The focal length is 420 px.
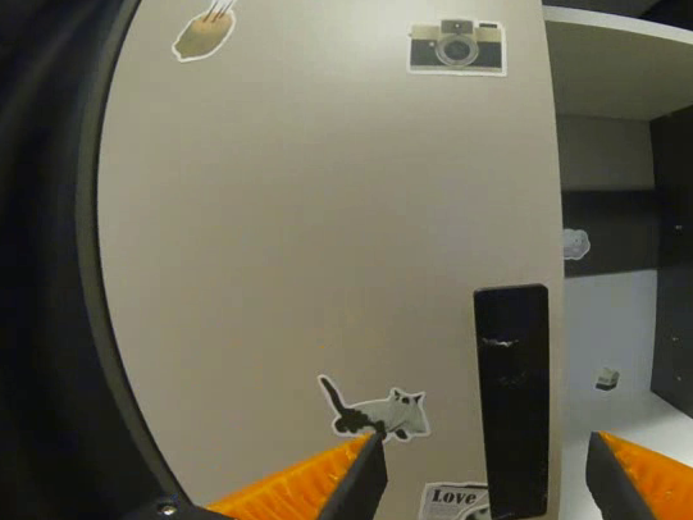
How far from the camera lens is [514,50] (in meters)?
0.167

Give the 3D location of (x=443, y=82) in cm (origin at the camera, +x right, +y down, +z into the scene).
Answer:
(4.0, -9.6, 17.4)

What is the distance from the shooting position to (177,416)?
211 millimetres

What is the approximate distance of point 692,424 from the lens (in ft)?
1.052

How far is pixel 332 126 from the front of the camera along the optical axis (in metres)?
0.183

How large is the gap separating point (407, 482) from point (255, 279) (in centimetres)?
14.8

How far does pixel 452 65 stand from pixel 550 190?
8.4 centimetres

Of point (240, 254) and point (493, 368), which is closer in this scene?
point (493, 368)

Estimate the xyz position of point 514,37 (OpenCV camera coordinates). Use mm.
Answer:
(74, -129, 166)

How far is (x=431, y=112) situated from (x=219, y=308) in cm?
14.6

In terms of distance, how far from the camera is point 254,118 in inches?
7.39

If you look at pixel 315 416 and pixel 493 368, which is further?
pixel 315 416

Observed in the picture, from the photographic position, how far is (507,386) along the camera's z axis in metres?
0.148

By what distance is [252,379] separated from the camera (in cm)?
20.1

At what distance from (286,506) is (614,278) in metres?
0.494

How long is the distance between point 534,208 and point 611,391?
451 millimetres

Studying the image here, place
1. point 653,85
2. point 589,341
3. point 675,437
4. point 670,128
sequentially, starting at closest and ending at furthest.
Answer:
point 653,85 < point 675,437 < point 670,128 < point 589,341

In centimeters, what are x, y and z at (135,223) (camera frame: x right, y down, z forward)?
(-11.7, -2.1, 20.1)

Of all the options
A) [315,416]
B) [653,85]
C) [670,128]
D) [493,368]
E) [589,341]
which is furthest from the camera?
[589,341]

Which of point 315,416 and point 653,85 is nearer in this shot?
point 315,416

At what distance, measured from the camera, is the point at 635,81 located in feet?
0.895

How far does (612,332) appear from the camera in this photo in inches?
17.37

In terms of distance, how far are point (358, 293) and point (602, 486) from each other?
0.450 ft
